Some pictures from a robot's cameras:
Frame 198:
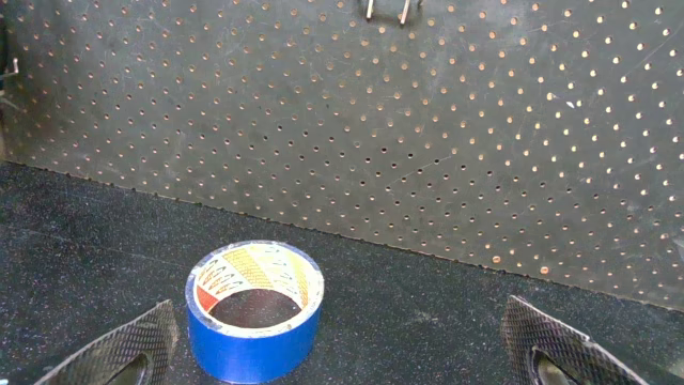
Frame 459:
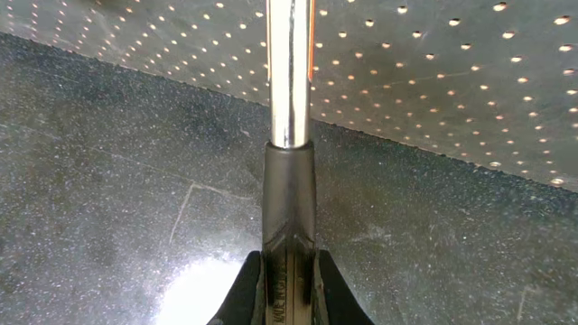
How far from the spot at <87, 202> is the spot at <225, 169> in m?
about 0.136 m

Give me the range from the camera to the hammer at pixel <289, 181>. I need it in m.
about 0.076 m

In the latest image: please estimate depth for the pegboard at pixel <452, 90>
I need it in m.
about 0.186 m

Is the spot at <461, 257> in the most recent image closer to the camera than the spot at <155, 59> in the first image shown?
yes

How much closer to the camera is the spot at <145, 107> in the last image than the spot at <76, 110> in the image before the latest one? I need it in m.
0.061 m

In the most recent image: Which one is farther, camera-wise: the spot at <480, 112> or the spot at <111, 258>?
the spot at <111, 258>

